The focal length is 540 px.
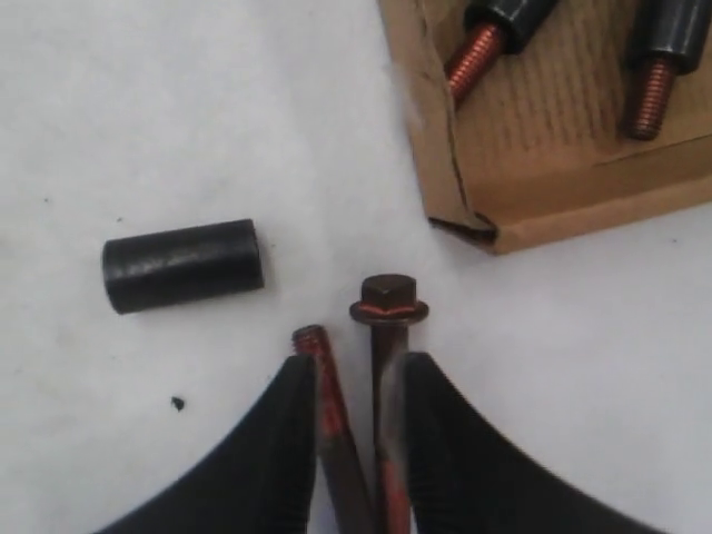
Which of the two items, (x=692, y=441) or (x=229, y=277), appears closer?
(x=229, y=277)

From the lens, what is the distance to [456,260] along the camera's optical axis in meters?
0.152

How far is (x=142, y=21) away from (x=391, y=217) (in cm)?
7.7

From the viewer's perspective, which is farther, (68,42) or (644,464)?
(644,464)

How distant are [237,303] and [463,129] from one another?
7.6 cm

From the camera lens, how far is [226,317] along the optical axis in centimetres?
14.1

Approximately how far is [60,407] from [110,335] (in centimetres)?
2.1

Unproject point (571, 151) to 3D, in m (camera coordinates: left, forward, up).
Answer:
(-0.060, 0.153, 0.025)

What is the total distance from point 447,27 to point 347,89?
0.031 metres

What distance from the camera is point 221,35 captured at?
0.442 ft

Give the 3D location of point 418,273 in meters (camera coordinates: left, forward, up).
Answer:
(-0.017, 0.150, -0.009)

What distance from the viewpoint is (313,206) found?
143mm

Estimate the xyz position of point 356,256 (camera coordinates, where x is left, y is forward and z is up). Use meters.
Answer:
(0.000, 0.146, -0.004)

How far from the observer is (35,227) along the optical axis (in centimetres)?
13.0

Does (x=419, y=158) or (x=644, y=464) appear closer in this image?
(x=419, y=158)

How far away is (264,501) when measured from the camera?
0.218ft

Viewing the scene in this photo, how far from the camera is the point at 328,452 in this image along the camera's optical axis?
139 millimetres

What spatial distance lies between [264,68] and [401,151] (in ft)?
0.135

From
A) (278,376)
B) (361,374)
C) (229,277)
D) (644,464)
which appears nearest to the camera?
(278,376)

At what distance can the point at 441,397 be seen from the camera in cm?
9.5

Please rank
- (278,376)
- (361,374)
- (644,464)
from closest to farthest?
(278,376) → (361,374) → (644,464)

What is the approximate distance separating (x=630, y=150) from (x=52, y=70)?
15.1cm

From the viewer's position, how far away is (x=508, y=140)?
0.150 m
